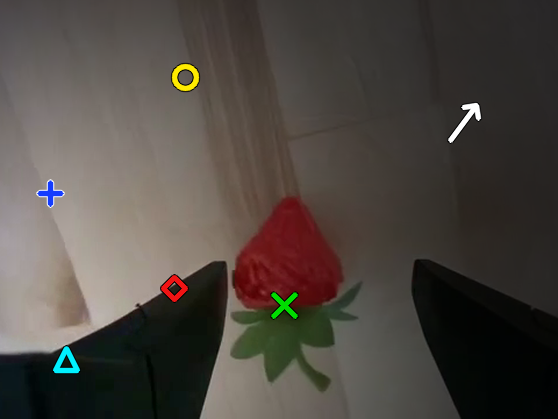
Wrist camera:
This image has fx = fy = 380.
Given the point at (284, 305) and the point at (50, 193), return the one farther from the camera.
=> The point at (50, 193)
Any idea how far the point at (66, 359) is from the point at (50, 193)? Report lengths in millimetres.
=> 118 mm
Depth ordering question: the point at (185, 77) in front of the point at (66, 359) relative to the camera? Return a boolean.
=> False
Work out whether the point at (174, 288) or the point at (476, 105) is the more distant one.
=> The point at (476, 105)
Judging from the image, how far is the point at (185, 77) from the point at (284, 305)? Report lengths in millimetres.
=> 77 mm
